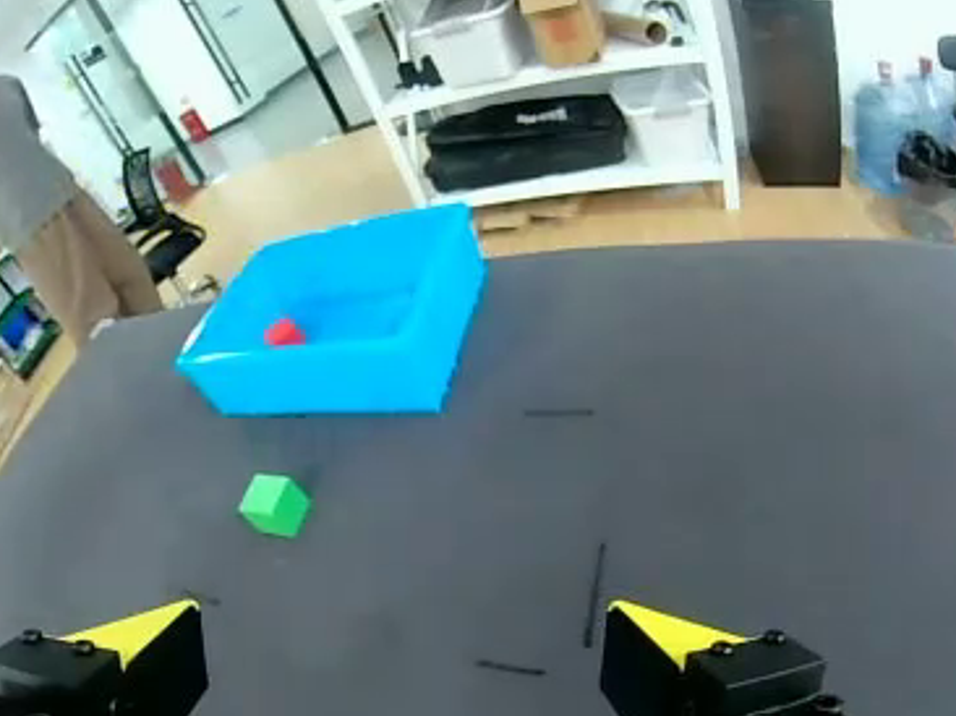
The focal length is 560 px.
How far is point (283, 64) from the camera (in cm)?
315.0
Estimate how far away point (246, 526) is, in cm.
38.5
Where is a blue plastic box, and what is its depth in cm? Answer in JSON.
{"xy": [385, 288], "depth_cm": 50.7}
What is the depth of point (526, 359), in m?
0.389
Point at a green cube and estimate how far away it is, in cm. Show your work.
Pixel: (275, 505)
Endpoints: (248, 491), (304, 519)
Span in the image = √((304 - 248)² + (519 - 491)²) = 63 px
Real span ≈ 4.2 cm
Depth = focal length × real span / span in the image = 560 × 4.2 / 63 = 37.3 cm
